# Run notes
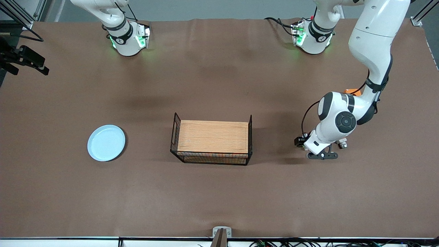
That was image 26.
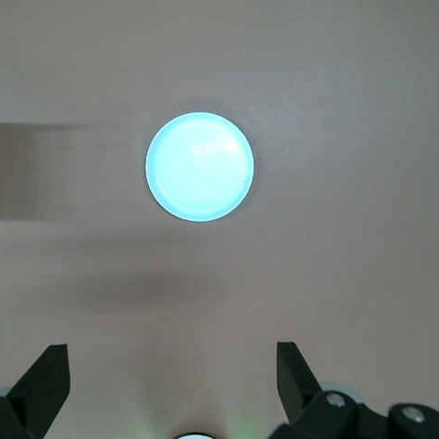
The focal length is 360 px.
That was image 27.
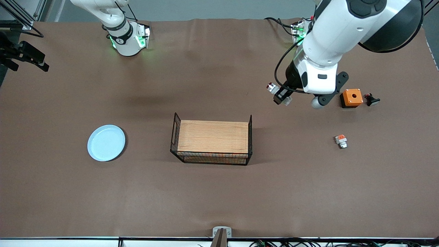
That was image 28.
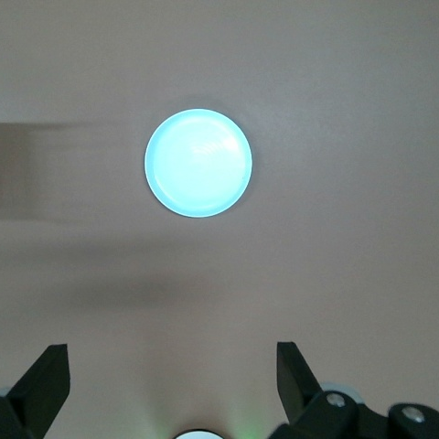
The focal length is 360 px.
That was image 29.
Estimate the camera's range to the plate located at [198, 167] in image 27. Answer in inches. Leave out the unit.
24.4
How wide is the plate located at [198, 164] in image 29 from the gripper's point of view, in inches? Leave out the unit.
7.4
